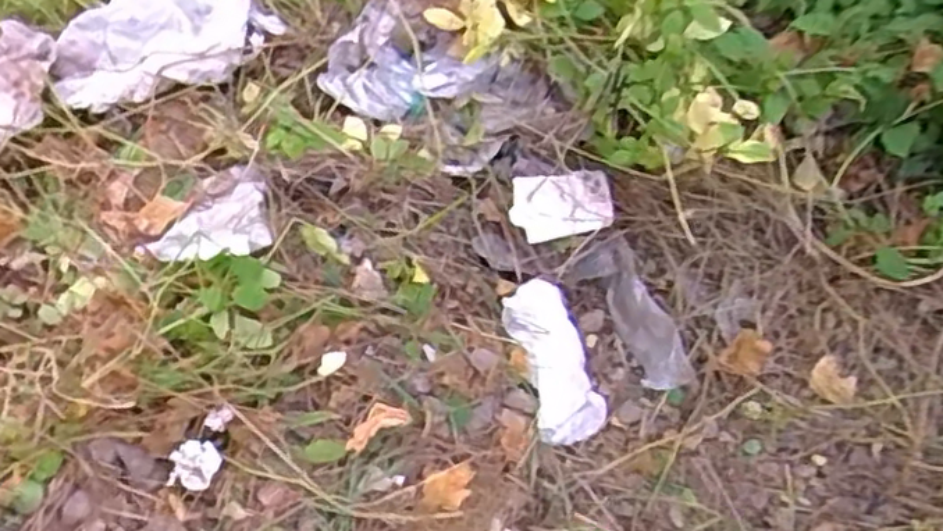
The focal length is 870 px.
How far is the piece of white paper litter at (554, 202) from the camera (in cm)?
94.8
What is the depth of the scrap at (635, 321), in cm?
96.0
